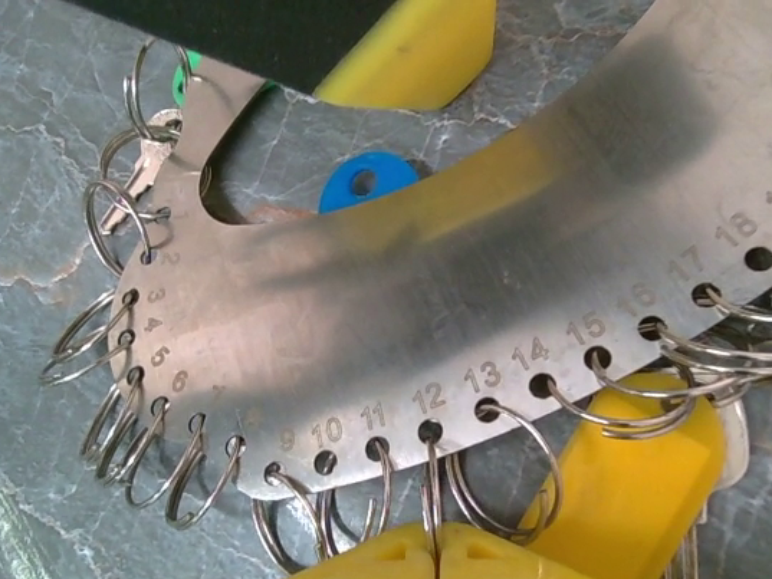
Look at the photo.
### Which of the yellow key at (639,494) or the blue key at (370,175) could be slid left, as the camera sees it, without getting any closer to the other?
The blue key

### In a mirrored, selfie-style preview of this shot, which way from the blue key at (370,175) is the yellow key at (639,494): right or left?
Left

